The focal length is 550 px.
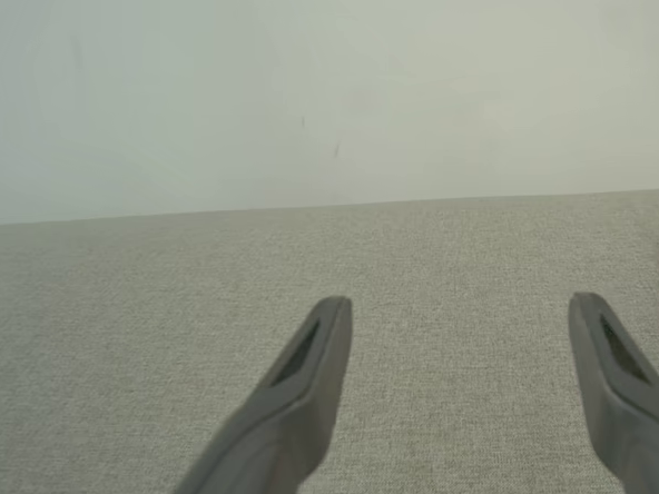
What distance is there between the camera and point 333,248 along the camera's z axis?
1.333 feet

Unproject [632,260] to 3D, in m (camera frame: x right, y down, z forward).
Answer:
(0.196, 0.007, 0.323)

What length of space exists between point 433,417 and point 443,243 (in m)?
0.170

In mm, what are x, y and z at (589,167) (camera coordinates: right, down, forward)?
(312, -102, 621)

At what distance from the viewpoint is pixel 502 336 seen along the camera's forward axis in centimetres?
27.7

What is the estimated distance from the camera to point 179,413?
0.279 metres

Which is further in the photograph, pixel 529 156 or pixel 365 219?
pixel 529 156

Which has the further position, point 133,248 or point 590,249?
point 133,248

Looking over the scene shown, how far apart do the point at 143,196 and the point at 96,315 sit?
422 millimetres

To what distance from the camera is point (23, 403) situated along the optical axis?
30.9cm

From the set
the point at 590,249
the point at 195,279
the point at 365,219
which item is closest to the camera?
the point at 590,249

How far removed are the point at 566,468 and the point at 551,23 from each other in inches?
20.49

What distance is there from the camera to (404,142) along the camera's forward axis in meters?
0.664

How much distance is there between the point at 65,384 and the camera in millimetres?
316

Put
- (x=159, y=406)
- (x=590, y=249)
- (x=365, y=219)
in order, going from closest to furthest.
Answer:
(x=159, y=406) < (x=590, y=249) < (x=365, y=219)

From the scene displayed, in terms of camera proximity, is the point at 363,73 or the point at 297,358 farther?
the point at 363,73

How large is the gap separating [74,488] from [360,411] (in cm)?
12.3

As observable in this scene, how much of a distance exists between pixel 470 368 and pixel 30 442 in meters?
0.207

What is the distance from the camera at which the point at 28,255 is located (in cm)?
48.6

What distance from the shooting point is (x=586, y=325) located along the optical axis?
0.091 m

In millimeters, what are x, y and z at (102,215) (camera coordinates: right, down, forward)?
(-281, -38, 798)

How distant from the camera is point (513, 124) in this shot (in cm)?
62.3

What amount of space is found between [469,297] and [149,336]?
0.603 ft
